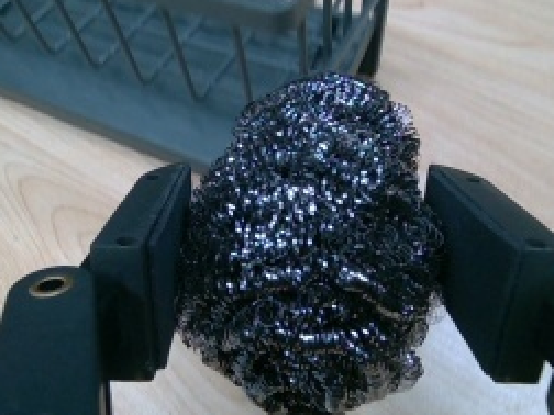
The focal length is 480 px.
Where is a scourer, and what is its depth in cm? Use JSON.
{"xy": [306, 299], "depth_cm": 8.0}
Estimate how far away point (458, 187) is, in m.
0.094
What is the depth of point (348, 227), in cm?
8.3
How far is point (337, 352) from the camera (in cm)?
7.8
